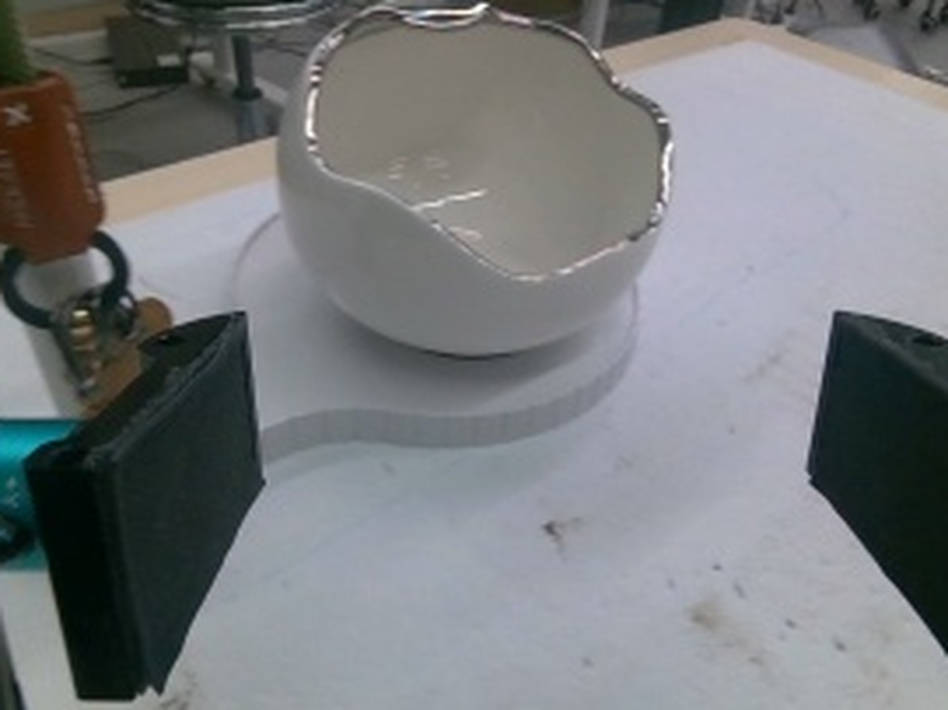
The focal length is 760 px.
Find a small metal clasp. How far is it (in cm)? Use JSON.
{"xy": [92, 330], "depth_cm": 17.4}
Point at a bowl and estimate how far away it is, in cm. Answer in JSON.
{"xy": [480, 194], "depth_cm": 32.2}
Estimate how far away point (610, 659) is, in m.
0.209
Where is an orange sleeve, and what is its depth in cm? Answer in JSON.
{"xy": [40, 169], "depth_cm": 15.0}
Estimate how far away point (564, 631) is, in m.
0.214
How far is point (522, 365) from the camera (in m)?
0.279
